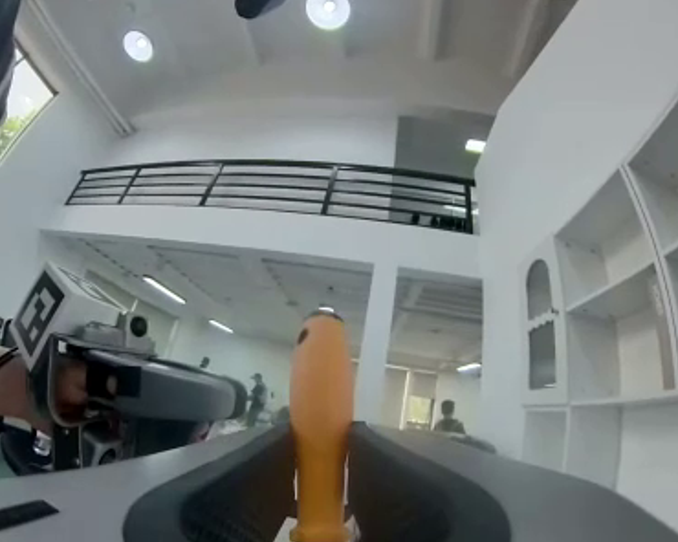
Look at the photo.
need distance the point at column 187, row 240 to the point at column 321, row 422
Reply in plain English. -> Between the point at column 187, row 240 and the point at column 321, row 422, the distance is 2.95 m.
Along the viewing direction, how far away is the point at column 187, row 240? Reply in plain English. -> By my estimate, the point at column 187, row 240 is 2.60 m from the camera.
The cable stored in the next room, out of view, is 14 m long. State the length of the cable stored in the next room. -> 14 m
Distance from camera to the point at column 321, row 422: does it exceed 0.2 m? -> Nope.
Measure how far the point at column 354, row 220 and the point at column 174, row 145 are from each other. Reply in plain English. -> In the real scene, the point at column 354, row 220 and the point at column 174, row 145 are separated by 3.20 m, point to point.
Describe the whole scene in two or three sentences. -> An upright orange object with a rounded top, like a tool handle, stands between the dark gripper fingers in the foreground. Behind it is a bright, white-walled room with a black-railed upper level, empty white shelves on the right and a couple of people in the background. On the left is another device with a black-and-white square marker on it.
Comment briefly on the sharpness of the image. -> Rather soft, with little fine detail
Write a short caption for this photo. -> Orange handle-like object held in a gripper
